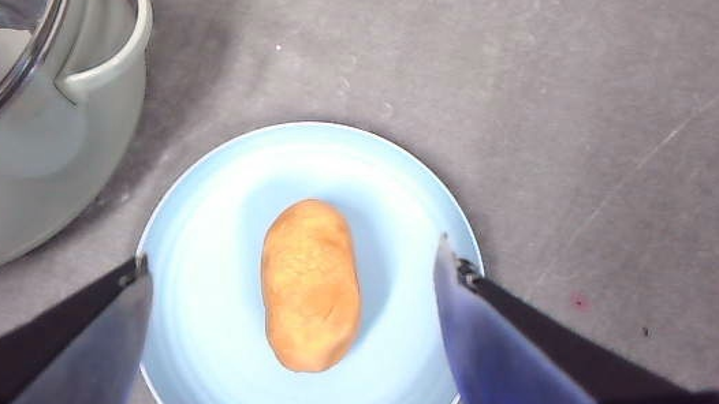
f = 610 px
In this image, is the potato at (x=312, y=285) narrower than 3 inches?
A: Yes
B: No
A
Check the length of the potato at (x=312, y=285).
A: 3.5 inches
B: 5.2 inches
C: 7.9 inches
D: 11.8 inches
A
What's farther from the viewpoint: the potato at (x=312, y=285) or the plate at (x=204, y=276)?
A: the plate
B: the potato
A
